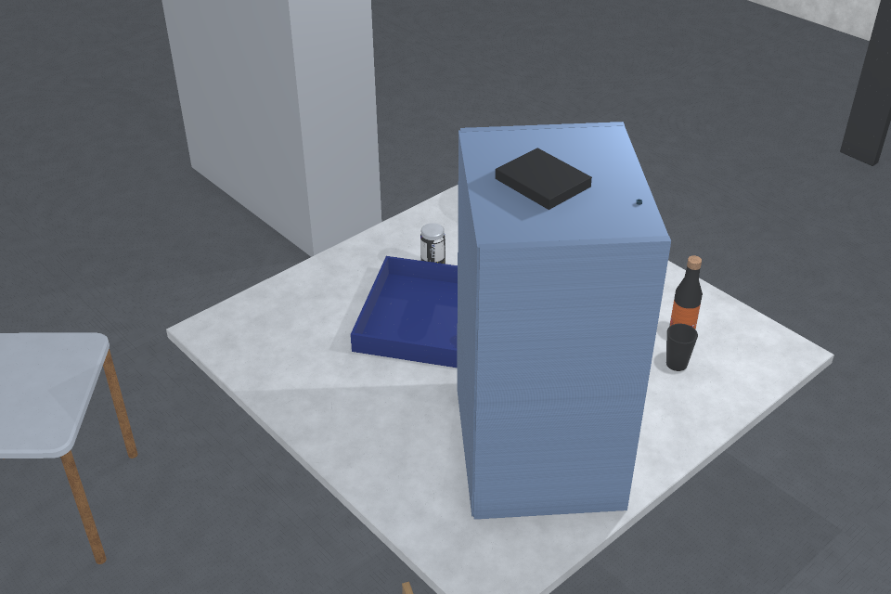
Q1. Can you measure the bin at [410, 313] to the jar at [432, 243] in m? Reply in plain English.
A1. About 0.18 meters, straight-line.

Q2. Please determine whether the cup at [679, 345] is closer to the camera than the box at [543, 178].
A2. no

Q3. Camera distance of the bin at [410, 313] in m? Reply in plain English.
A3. 2.56 meters from the camera.

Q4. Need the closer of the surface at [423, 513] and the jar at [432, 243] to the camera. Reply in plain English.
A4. That would be the surface at [423, 513].

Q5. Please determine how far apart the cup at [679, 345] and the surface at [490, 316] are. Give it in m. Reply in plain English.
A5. Straight line: 0.74 meters.

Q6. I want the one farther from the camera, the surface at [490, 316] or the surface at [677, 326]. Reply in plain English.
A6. The surface at [677, 326] is further away.

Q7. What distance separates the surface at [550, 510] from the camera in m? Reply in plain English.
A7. 2.07 meters, roughly.

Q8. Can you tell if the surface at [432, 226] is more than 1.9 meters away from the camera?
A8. yes

